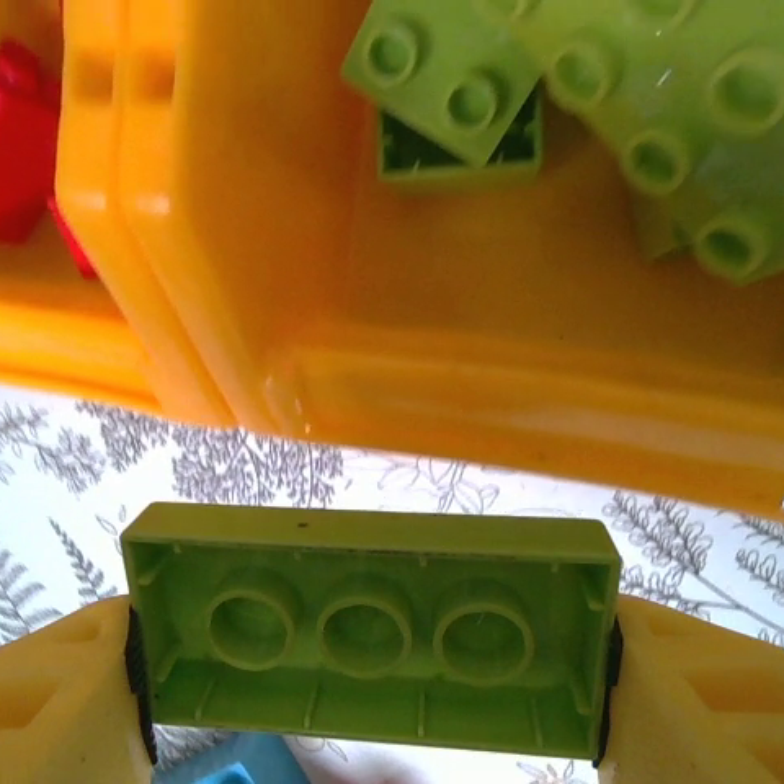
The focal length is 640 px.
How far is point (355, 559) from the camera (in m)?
0.09
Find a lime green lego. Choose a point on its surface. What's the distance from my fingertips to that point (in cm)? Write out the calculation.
Where the fingertips would meet: at (370, 634), depth ≈ 9.3 cm
Lime green lego: at (351, 624), depth ≈ 8.9 cm
Forward = object depth − fingertip depth = 8.9 − 9.3 = -0.4 cm
Right of the fingertips ≈ -0.3 cm
Down from the fingertips ≈ -0.3 cm
Total distance = √(forward² + right² + down²) = √((-0.4)² + (-0.3)² + (-0.3)²) = 0.6 cm
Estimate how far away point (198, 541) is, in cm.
8.3
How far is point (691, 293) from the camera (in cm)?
13.7
